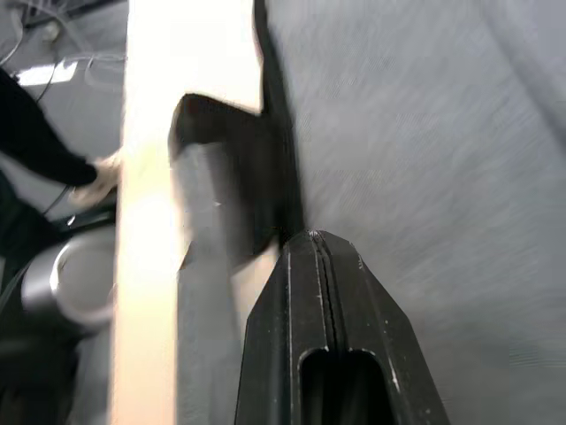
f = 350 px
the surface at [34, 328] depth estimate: 32.2 centimetres.
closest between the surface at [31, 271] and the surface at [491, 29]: The surface at [491, 29].
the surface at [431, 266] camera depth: 11.2 centimetres.
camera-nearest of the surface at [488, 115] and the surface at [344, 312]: The surface at [344, 312].
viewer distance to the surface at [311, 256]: 7.6 centimetres.
